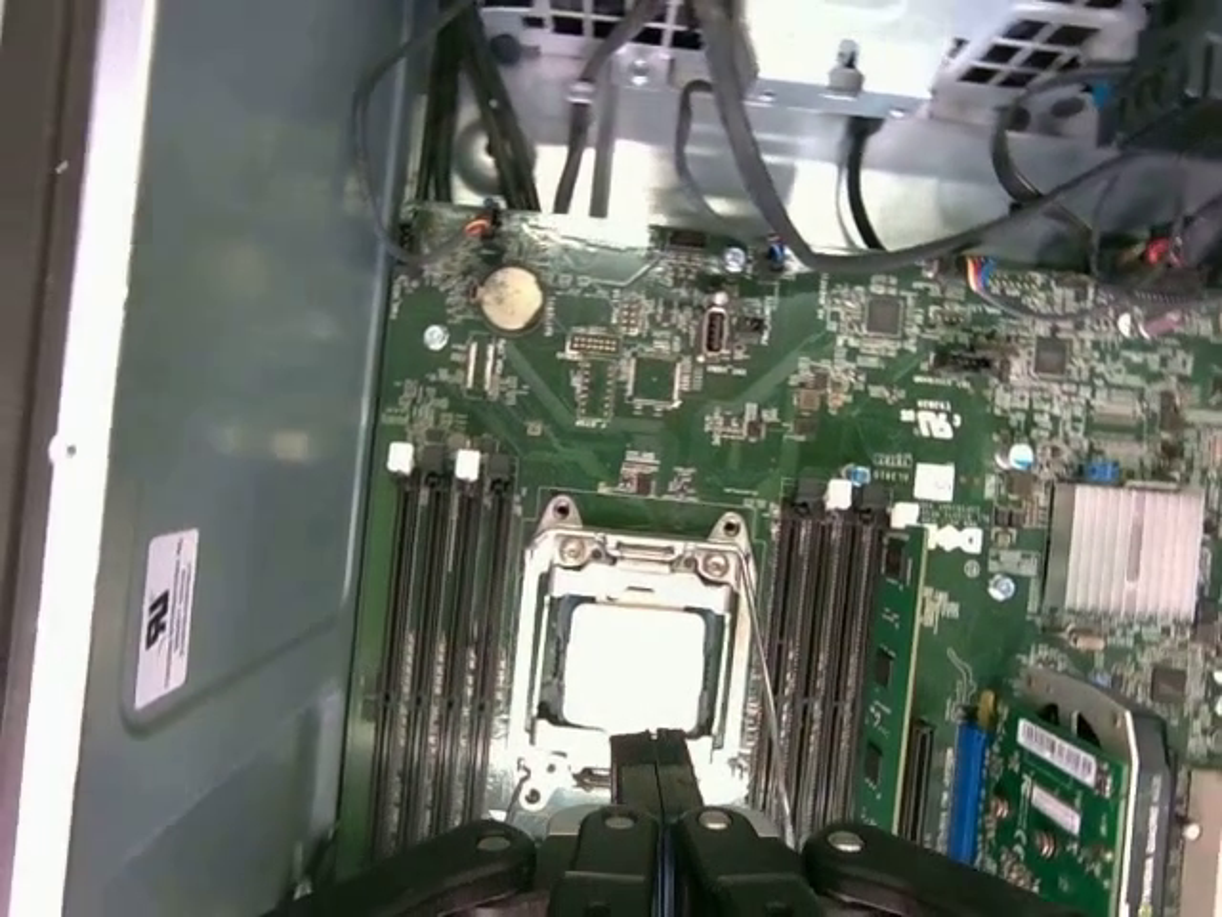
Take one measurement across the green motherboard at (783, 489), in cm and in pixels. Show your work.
True span: about 18.1 cm
Edges: (779, 817), (787, 266)
Span in pixels = sqrt((787 - 779)^2 + (817 - 266)^2) = 551 px
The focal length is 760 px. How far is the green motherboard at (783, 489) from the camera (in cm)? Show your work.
Depth = focal length * true span / span in pixels = 760 * 18.1 / 551 = 25.0 cm
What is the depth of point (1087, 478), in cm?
24.8
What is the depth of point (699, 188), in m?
0.26
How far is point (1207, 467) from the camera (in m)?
0.25
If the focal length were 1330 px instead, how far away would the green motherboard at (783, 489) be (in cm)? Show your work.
Depth = focal length * true span / span in pixels = 1330 * 18.1 / 551 = 43.7 cm
